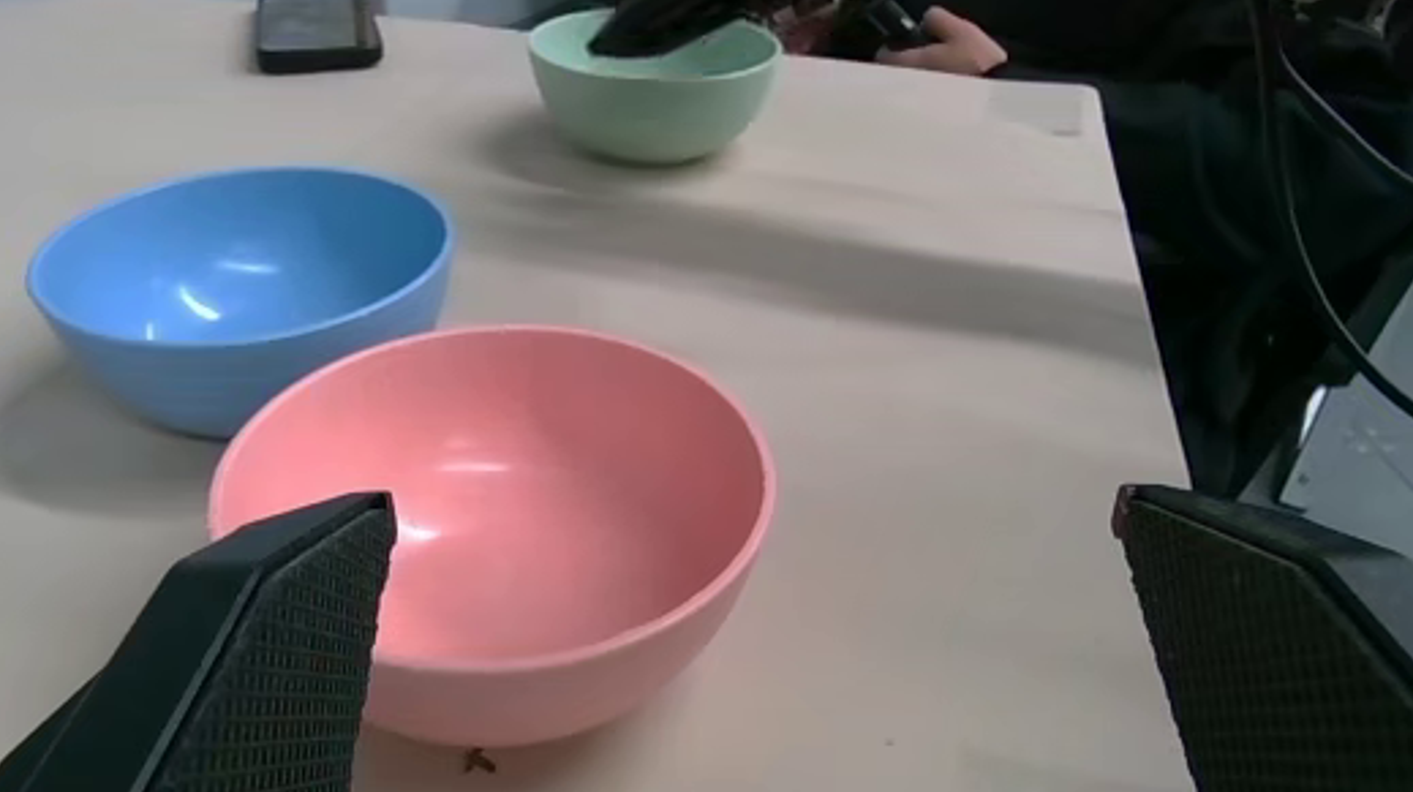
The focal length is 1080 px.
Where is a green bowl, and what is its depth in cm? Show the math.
Position in the image: (654, 85)
Endpoints: (534, 80), (767, 98)
Size in the image = sqrt((767 - 534)^2 + (98 - 80)^2) = 234 px
True size: about 11.8 cm
Depth = focal length * true size / size in the image = 1080 * 11.8 / 234 = 54.5 cm
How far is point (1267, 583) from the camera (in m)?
0.08
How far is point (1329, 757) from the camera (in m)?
0.07
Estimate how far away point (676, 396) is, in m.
0.30
